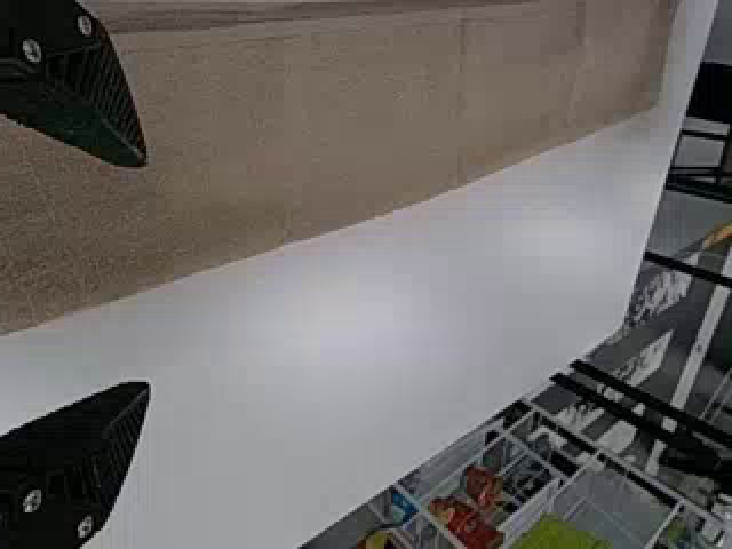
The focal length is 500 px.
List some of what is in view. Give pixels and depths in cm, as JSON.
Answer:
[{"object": "towel", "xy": [337, 126], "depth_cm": 38.1}]

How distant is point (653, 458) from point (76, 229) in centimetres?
677.0

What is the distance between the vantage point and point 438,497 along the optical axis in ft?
5.703

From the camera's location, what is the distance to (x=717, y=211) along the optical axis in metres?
3.929

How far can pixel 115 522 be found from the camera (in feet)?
1.270

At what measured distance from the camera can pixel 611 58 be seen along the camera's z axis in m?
0.617

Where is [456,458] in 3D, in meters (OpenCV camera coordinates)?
(0.399, 0.823, 2.240)

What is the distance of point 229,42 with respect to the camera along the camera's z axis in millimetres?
308

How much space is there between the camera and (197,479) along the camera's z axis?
427 mm

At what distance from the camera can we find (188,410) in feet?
1.296

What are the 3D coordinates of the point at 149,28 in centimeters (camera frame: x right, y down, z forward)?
(-12.6, -14.3, 27.9)

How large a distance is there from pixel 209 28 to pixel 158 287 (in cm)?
17.3

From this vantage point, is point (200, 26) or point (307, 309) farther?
point (307, 309)

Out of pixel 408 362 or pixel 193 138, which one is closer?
pixel 193 138

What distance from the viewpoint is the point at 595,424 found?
395.5 cm

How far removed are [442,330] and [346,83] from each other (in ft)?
1.052

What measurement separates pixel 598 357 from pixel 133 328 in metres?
3.569

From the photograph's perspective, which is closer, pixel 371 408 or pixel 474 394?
pixel 371 408
